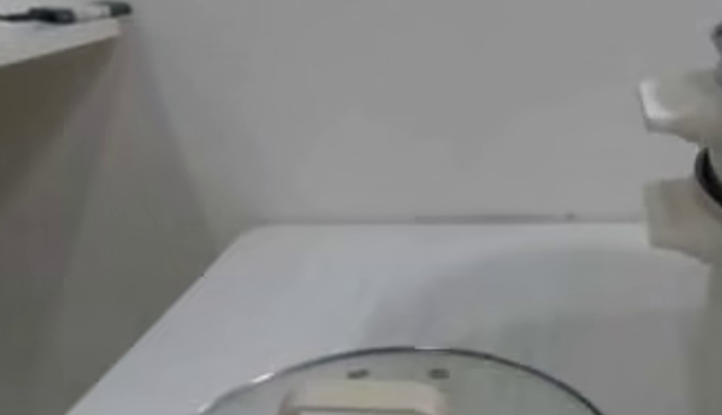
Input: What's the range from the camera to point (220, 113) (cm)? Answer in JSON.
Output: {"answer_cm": 75.1}
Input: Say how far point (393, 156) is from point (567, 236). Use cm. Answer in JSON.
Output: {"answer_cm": 18.7}
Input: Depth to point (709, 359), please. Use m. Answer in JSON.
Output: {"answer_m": 0.372}
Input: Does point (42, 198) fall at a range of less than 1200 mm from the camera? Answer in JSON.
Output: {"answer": true}
